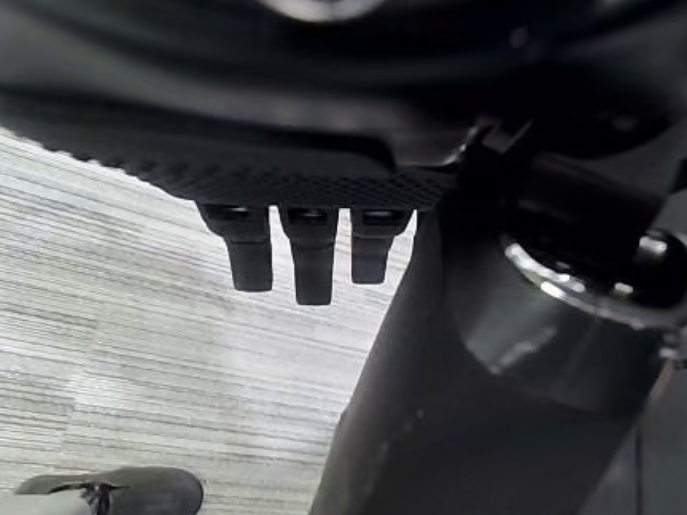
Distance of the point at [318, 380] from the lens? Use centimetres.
Maybe 68 cm.

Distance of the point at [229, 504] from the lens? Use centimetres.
Maybe 60 cm.

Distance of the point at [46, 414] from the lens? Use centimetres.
Maybe 56 cm.

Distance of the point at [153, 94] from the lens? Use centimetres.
Maybe 6 cm.

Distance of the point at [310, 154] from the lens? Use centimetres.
Maybe 7 cm.

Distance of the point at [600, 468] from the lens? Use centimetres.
Maybe 6 cm.

